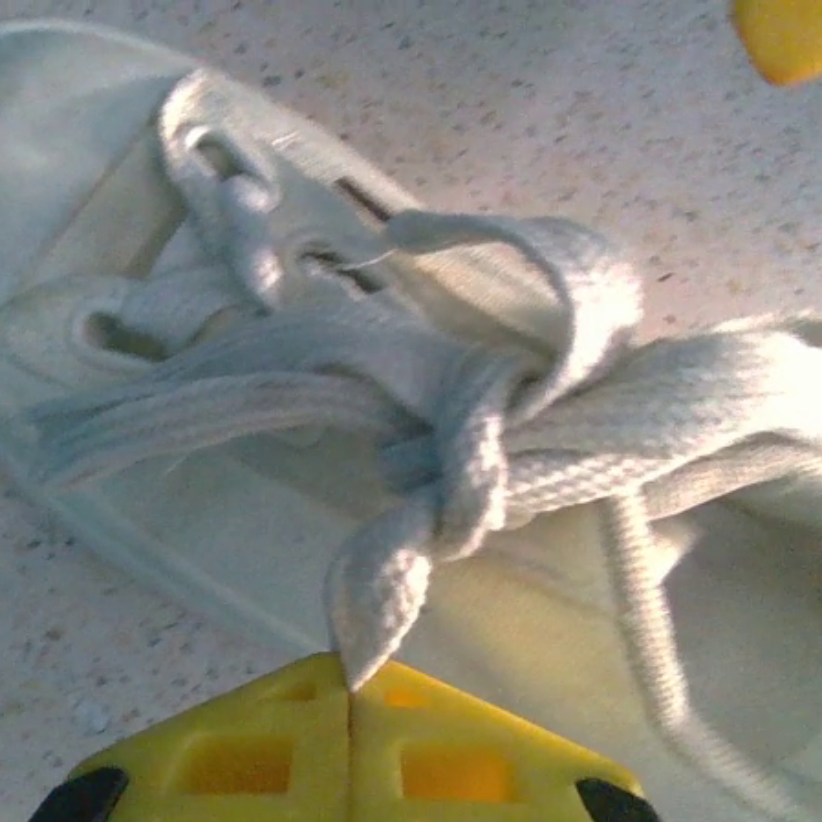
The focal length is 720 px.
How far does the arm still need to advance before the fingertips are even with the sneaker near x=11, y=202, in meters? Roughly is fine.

0.06 m.

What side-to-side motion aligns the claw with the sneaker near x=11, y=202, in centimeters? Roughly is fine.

Left by 6 cm.

